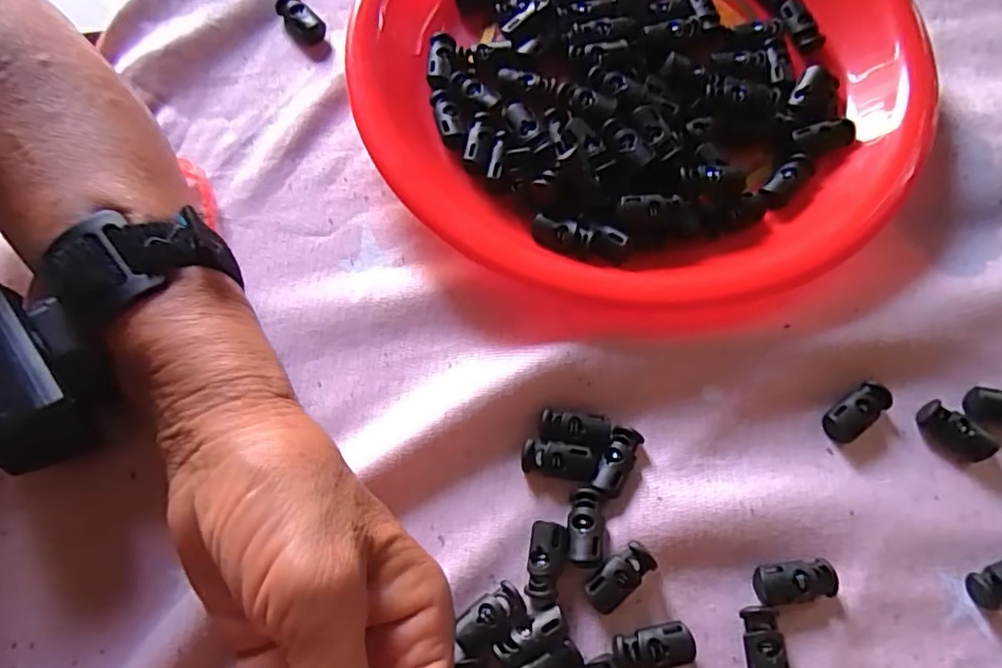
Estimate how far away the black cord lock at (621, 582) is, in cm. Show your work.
Opposite edges: (646, 548), (591, 604)
Physical size ≈ 2.9 cm
Size in the image = √((646 − 591)² + (604 − 548)²) = 78 px
Focal length ≈ 600 px
Depth = focal length × physical size / size in the image = 600 × 2.9 / 78 = 22.3 cm
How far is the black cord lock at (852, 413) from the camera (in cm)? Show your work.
Opposite edges: (827, 437), (885, 386)
Physical size ≈ 3.1 cm
Size in the image = √((885 − 827)² + (437 − 386)²) = 77 px
Depth = focal length × physical size / size in the image = 600 × 3.1 / 77 = 24.2 cm
